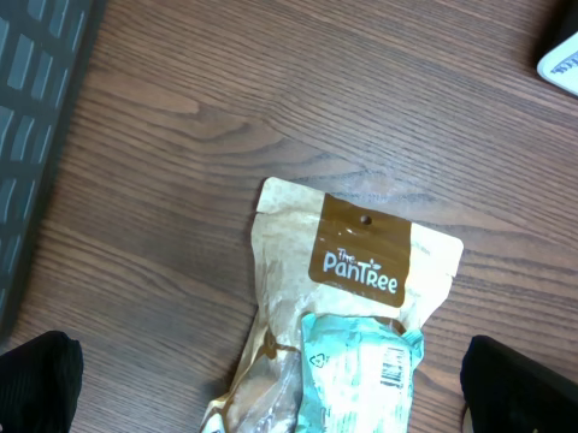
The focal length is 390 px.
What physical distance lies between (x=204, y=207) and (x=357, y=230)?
0.111m

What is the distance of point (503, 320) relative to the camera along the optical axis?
30.2 centimetres

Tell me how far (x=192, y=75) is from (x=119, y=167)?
3.41 inches

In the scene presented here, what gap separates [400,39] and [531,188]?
5.78 inches

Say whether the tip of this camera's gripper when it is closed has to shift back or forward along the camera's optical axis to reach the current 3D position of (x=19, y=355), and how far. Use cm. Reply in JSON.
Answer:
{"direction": "back", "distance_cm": 2.0}

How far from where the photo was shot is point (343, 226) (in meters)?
0.270

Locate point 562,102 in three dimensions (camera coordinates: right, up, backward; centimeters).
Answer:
(20.1, 8.4, -29.9)

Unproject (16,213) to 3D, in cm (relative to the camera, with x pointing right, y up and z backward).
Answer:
(-16.3, 0.2, -22.2)

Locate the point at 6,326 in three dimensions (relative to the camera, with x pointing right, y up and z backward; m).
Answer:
(-0.194, -0.076, -0.254)

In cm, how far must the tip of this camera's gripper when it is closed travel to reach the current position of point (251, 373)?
18.2

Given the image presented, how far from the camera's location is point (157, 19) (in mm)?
280

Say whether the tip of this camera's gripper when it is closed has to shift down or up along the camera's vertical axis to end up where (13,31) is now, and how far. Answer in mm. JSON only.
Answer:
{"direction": "up", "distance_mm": 120}

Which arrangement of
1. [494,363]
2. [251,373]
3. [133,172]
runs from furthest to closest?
[133,172] → [251,373] → [494,363]

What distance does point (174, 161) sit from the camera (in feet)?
0.931

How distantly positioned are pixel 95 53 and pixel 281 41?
13.7 cm

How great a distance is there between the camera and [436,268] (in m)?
0.287

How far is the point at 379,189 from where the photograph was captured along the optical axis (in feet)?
0.961

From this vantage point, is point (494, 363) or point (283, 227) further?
point (283, 227)

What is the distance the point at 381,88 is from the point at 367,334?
0.174 metres

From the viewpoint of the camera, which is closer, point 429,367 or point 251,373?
point 251,373

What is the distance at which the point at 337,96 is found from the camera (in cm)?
28.9

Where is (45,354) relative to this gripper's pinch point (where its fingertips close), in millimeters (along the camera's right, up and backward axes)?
(-46, 4, 14)

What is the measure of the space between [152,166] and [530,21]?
0.297 meters

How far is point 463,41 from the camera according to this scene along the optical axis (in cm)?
29.3

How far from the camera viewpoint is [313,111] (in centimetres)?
28.8

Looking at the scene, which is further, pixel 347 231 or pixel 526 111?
pixel 526 111

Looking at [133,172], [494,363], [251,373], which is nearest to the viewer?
[494,363]
